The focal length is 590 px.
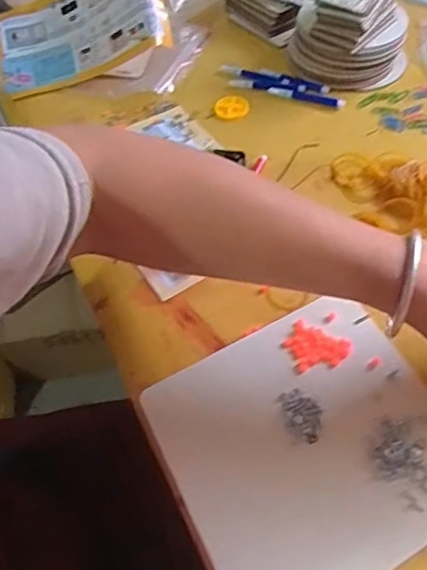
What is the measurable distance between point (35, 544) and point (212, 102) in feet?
1.447

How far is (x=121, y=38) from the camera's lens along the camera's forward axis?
0.645 meters

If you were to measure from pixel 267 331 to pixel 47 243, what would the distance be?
0.639ft

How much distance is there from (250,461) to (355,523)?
77mm

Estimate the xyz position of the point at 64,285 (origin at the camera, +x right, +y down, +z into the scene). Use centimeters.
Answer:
(-24.5, -0.4, 101.6)

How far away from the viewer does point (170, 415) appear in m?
0.425

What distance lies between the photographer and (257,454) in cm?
40.7

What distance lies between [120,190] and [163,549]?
34.0 centimetres

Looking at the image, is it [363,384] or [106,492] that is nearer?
[363,384]

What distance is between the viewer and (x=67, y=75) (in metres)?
0.658

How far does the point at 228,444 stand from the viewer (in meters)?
0.413

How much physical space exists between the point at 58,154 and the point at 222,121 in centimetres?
32.3

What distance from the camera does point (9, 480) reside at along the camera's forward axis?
524 millimetres

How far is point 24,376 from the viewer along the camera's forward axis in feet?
4.103

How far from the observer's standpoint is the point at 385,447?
0.389 meters

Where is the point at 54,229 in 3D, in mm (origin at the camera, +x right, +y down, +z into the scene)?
(-82, -30, 314)

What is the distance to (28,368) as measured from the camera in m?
1.239

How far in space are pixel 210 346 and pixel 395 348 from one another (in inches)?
5.48

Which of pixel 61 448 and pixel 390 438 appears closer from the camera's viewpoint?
pixel 390 438

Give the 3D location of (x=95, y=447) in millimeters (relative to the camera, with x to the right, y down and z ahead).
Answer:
(-99, 136, 538)

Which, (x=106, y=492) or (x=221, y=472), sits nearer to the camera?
(x=221, y=472)

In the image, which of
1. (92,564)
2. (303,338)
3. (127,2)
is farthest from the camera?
(127,2)

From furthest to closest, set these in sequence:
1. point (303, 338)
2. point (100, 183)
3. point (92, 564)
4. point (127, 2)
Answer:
point (127, 2) > point (92, 564) > point (303, 338) > point (100, 183)
